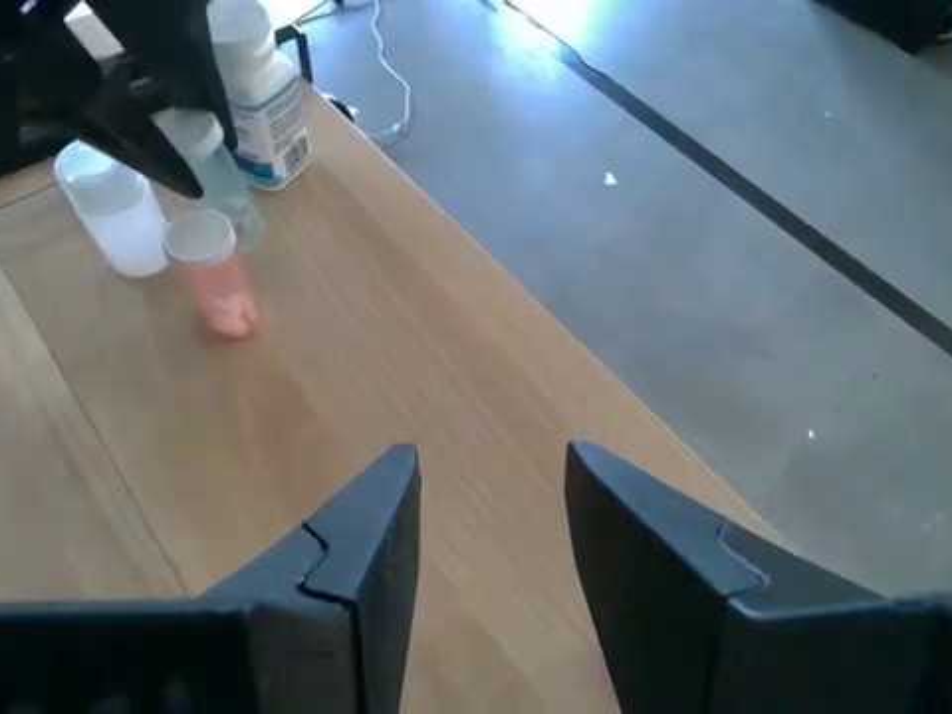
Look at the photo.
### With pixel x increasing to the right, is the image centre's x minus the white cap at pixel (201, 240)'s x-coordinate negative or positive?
positive

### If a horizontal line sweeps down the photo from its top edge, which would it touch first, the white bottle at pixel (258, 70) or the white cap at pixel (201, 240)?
the white bottle

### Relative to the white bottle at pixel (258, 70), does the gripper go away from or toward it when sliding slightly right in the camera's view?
away from

